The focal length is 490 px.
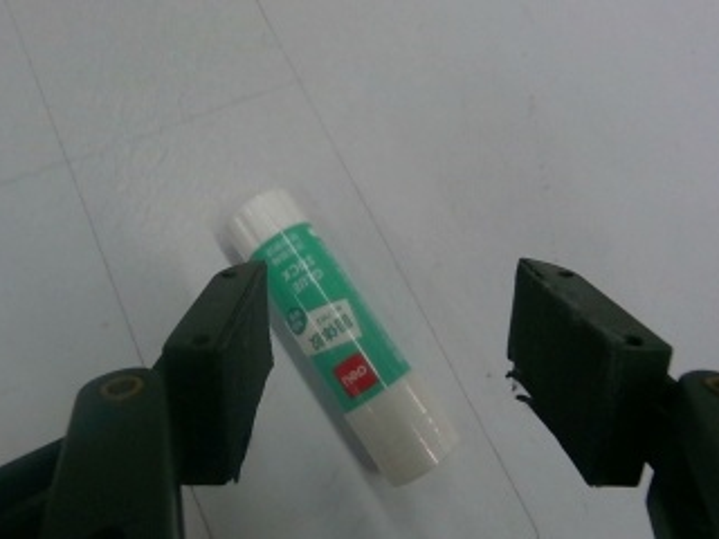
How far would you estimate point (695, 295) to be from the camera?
196 millimetres

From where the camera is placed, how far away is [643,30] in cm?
22.5

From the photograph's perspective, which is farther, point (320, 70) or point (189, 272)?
point (320, 70)

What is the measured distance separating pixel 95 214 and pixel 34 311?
0.038 meters

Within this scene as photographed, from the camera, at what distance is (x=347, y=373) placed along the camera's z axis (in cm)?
14.6

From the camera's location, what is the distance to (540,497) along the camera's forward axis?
170 millimetres

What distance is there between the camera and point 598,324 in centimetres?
7.6

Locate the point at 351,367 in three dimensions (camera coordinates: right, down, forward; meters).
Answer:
(-0.002, 0.029, 0.146)

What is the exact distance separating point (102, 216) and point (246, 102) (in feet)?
0.227

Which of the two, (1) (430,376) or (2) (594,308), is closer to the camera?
(2) (594,308)

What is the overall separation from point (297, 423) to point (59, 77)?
0.158 m

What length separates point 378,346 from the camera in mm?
150

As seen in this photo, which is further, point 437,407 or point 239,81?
point 239,81

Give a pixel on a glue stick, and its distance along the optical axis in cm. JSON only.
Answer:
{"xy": [344, 342], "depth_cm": 14.7}

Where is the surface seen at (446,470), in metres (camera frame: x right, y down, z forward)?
(0.029, 0.069, 0.167)

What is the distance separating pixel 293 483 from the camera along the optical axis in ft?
0.523

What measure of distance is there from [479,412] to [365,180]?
0.312 feet

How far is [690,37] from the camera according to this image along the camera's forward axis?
22.8 cm
